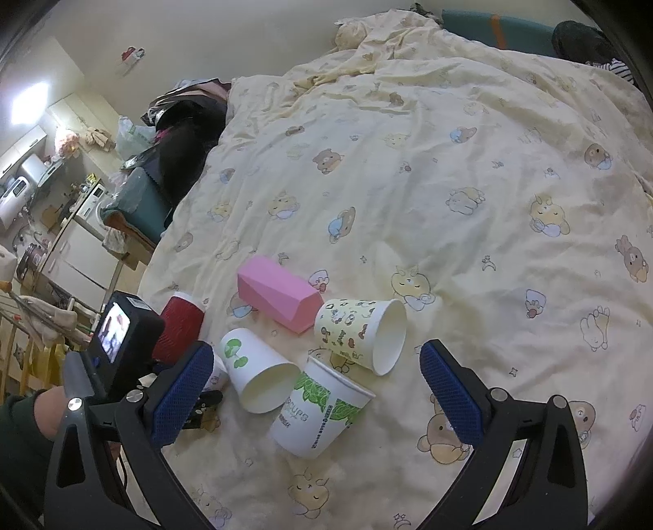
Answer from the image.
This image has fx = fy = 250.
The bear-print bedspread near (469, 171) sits 27.7 cm from the camera.
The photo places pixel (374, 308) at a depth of 20.3 cm.
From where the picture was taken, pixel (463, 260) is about 23.4 cm away.
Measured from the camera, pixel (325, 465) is 18.7 cm away.
